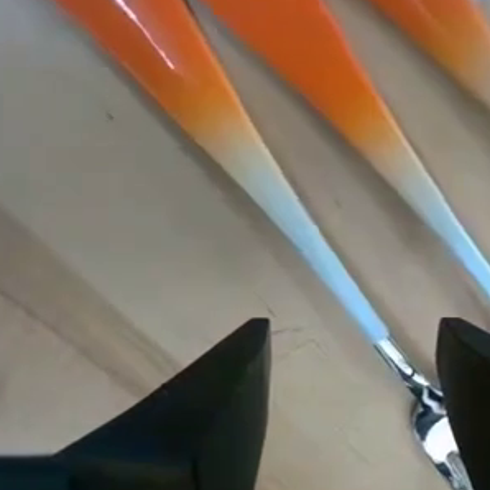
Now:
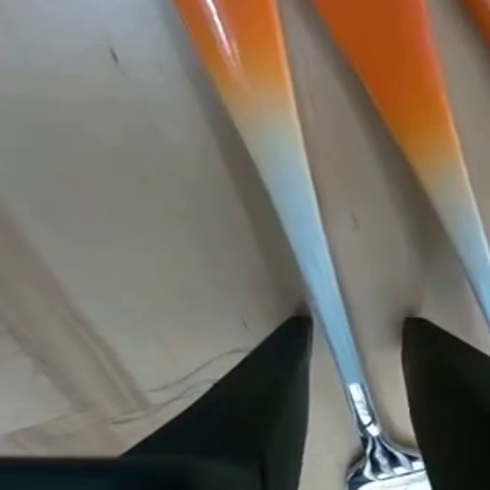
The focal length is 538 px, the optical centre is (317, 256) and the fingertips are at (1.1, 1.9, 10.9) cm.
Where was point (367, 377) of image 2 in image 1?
[392, 331]
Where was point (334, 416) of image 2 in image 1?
[371, 373]
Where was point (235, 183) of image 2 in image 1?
[229, 196]
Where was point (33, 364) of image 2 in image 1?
[107, 375]
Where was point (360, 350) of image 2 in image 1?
[378, 307]
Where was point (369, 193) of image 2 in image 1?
[342, 180]
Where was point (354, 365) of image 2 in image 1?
[376, 322]
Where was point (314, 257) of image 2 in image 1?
[312, 247]
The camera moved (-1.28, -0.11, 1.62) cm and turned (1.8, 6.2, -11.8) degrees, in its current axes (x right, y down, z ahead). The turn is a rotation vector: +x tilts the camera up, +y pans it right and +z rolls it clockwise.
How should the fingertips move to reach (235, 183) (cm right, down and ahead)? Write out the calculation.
In image 1: (229, 196)
Lens distortion: small
Corrected for the turn = (229, 196) rotated by (-1.8, -6.2, 11.8) degrees = (182, 189)
Parallax in x = 182 - 235 = -53 px
Pixels from centre = 182 - 317 = -135 px
Depth = (focal length * move right - pixels from centre * move ahead) / parallax = (538 * (-1.28) - (-135) * 1.62) / (-53) = (-688.64 - (-218.7)) / (-53) = -469.94 / (-53) = 8.9 cm
Right of the camera = (x - centre x) * depth / focal length = (235 - 317) * 8.9 / 538 = -1.4 cm
Down from the camera = (y - centre y) * depth / focal length = (183 - 256) * 8.9 / 538 = -1.2 cm
Offset = (right, down, depth) - fingertips = (-1.4, -1.2, 8.9) - (1.1, 1.9, 10.9) = (-2.5, -3.1, -2.0) cm
Between the fingers? no
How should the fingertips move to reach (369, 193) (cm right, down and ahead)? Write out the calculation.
In image 1: (342, 180)
Lens distortion: small
Corrected for the turn = (342, 180) rotated by (-1.8, -6.2, 11.8) degrees = (297, 198)
Parallax in x = 297 - 369 = -72 px
Pixels from centre = 297 - 317 = -20 px
Depth = (focal length * move right - pixels from centre * move ahead) / parallax = (538 * (-1.28) - (-20) * 1.62) / (-72) = (-688.64 - (-32.4)) / (-72) = -656.24 / (-72) = 9.1 cm
Right of the camera = (x - centre x) * depth / focal length = (369 - 317) * 9.1 / 538 = 0.9 cm
Down from the camera = (y - centre y) * depth / focal length = (193 - 256) * 9.1 / 538 = -1.1 cm
Offset = (right, down, depth) - fingertips = (0.9, -1.1, 9.1) - (1.1, 1.9, 10.9) = (-0.2, -3.0, -1.8) cm
Between the fingers? no
